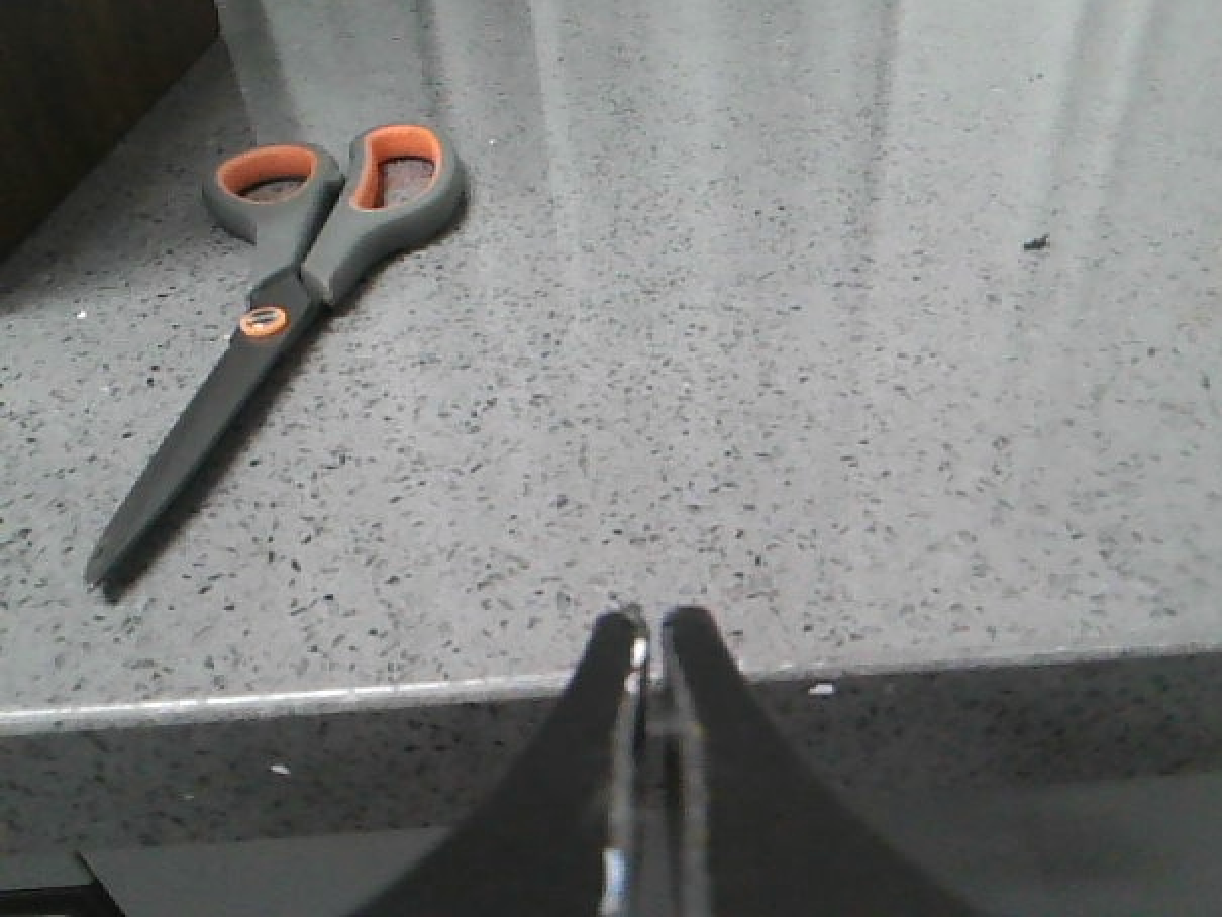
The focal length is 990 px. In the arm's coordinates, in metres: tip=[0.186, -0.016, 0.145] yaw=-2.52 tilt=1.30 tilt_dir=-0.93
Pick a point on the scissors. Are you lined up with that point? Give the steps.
Scissors: pixel (285, 291)
Spot straight below the gripper: (677, 856)
Gap right in the image ≈ -0.094 m
Gap up in the image ≈ 0.147 m
Image right, in the arm's axes = (cos(yaw), sin(yaw)) = (cos(-2.52), sin(-2.52)) = (-0.813, -0.582)
Image up, in the arm's axes = (-sin(yaw), cos(yaw)) = (0.582, -0.813)
Move = gap right × image right + gap up × image up = -0.094 × (-0.813, -0.582) + 0.147 × (0.582, -0.813) = (0.162, -0.065) m
Target = tip + move = (0.186, -0.016) + (0.162, -0.065) = (0.348, -0.081) m
Distance to move = √(0.162² + (-0.065)²) = 0.175 m
Lined up (within 0.02 m)? 0.175 ≥ 0.02, so no
